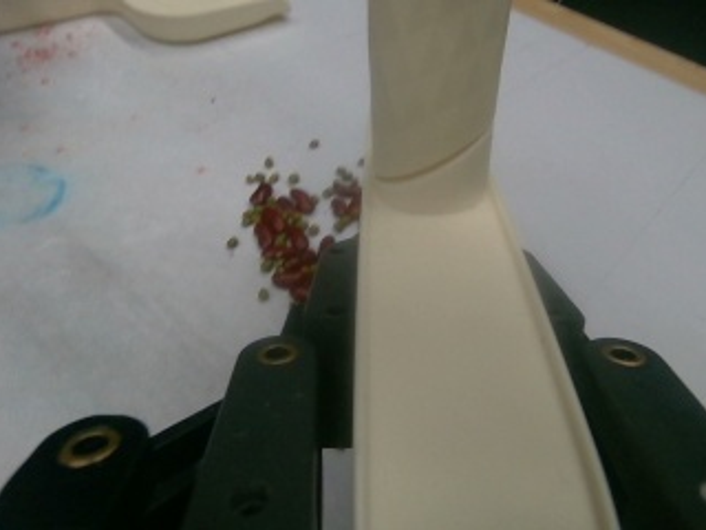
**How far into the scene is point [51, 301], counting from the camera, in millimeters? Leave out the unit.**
192

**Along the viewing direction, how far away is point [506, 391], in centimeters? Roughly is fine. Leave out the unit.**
7

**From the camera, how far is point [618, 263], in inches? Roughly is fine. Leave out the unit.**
9

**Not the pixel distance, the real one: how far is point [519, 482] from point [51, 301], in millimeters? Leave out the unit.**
191

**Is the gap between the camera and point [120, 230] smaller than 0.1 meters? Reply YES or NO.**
NO

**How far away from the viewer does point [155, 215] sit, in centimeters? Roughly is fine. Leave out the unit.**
22

